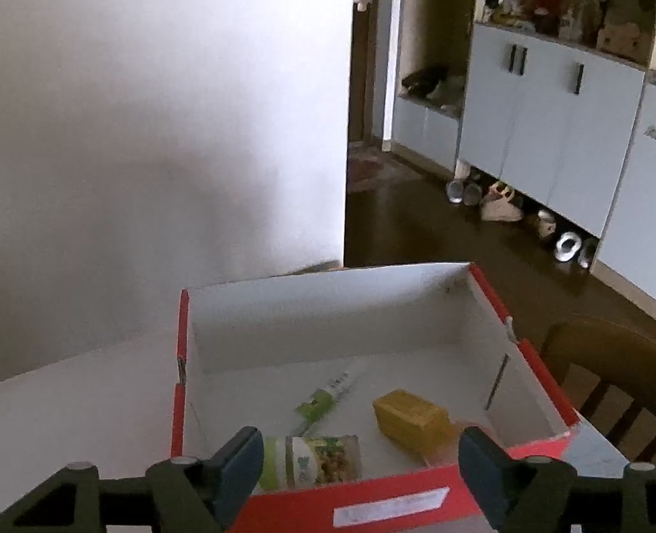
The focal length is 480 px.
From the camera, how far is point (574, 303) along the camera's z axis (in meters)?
1.75

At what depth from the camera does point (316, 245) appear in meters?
1.39

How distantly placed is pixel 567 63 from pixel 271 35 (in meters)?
1.37

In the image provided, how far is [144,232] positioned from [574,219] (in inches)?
69.25

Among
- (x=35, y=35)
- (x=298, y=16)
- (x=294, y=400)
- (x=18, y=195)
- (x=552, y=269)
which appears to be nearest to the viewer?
(x=294, y=400)

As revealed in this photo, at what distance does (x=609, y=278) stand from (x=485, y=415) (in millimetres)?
1781

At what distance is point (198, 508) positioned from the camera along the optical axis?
0.239 ft

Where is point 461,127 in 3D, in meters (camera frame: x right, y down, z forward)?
(0.705, -0.763, 2.416)

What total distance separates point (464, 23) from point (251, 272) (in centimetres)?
214.3

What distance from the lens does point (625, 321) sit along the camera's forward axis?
1.64m

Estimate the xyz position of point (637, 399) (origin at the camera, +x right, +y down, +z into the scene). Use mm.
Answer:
(367, 150, 459)

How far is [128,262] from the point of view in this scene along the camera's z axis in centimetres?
110.7

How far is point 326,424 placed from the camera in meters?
0.41

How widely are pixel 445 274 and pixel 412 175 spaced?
7.918 ft

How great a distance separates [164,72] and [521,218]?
189.7 cm

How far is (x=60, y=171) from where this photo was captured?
0.91 m

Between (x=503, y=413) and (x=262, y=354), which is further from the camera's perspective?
(x=262, y=354)

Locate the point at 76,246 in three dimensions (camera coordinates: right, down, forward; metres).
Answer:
(-0.597, -0.061, 1.016)

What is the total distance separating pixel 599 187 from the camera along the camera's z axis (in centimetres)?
175.0

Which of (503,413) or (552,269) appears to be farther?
(552,269)

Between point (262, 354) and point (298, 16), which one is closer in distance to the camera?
point (262, 354)

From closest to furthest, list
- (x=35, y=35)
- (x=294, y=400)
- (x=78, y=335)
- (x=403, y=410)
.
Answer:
(x=403, y=410) < (x=294, y=400) < (x=35, y=35) < (x=78, y=335)

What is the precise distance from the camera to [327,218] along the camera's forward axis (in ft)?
4.47
